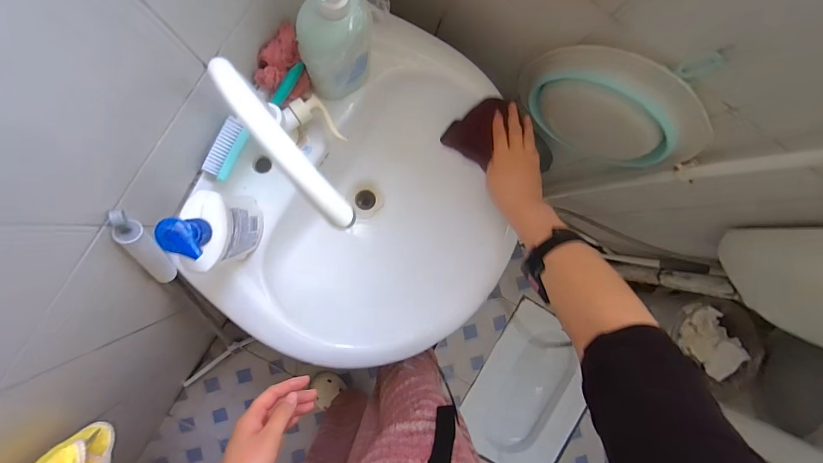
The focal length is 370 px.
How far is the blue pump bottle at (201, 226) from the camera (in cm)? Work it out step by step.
Opposite edges: (153, 231), (263, 231)
True size ≈ 12.9 cm
Size in pixels = 263 − 153 = 110 px
Depth = focal length × true size / size in pixels = 370 × 12.9 / 110 = 43.4 cm
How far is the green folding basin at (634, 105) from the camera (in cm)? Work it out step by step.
Opposite edges: (521, 100), (705, 109)
True size ≈ 29.1 cm
Size in pixels = √((705 − 521)² + (109 − 100)²) = 184 px
Depth = focal length × true size / size in pixels = 370 × 29.1 / 184 = 58.5 cm
